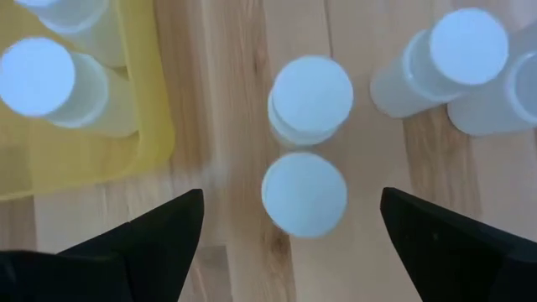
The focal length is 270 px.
fingers to the round cap located at (304,187) how far
0.4 in
If the gripper were to line up with the yellow basket located at (54,158), would it shift left or right?
A) right B) left
B
How far in front of the tool tip does the yellow basket located at (54,158) sit along the gripper's axis, ignoring sideways offset?
A) 1.5 in B) 3.1 in
B
